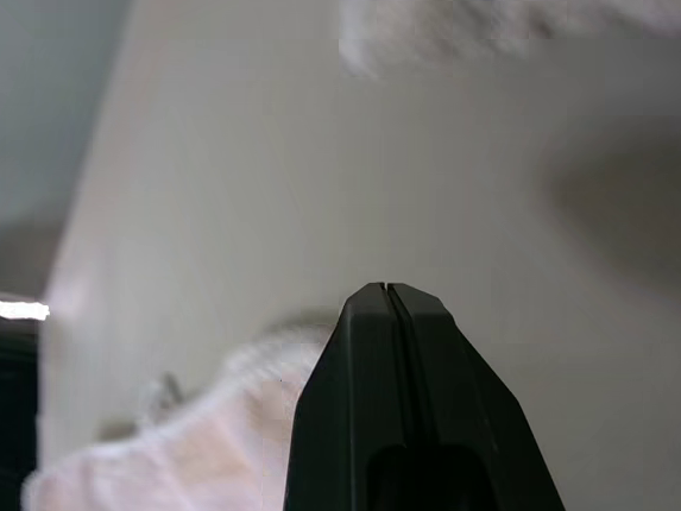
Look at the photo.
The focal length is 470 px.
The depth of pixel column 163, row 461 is 10 in.
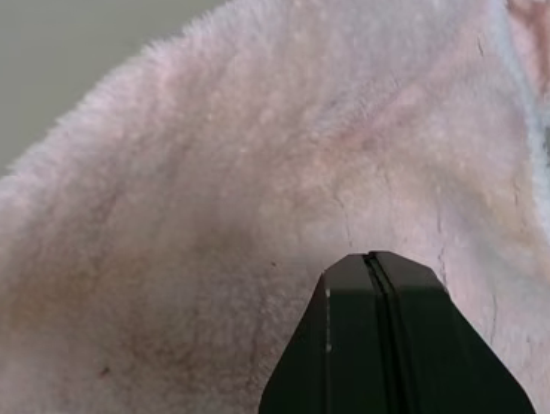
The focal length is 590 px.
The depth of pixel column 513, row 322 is 5 in.
